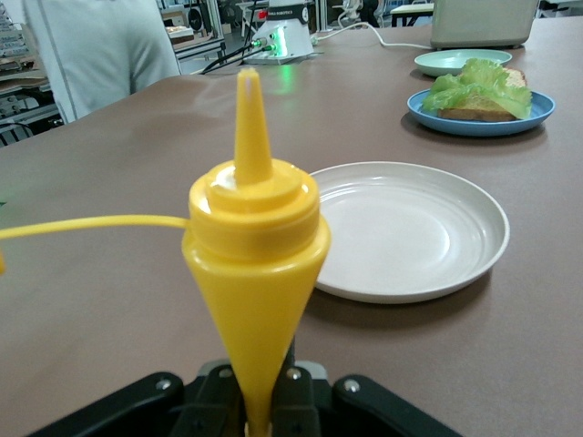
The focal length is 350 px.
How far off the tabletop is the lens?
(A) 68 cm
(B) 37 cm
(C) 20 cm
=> C
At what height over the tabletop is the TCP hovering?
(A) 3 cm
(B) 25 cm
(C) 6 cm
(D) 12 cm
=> C
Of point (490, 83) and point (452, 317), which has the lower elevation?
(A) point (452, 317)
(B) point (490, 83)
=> A
